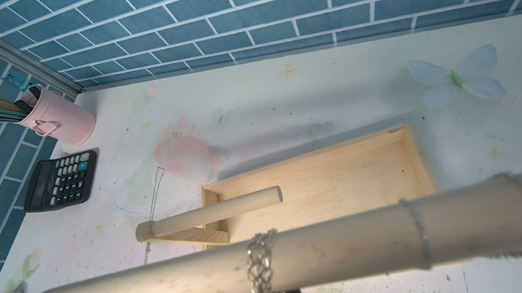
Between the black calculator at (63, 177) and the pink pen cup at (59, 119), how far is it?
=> roughly 12.3 centimeters
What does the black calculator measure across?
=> roughly 15.6 centimeters
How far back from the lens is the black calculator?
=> roughly 52.4 centimeters
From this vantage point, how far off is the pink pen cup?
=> roughly 51.8 centimeters
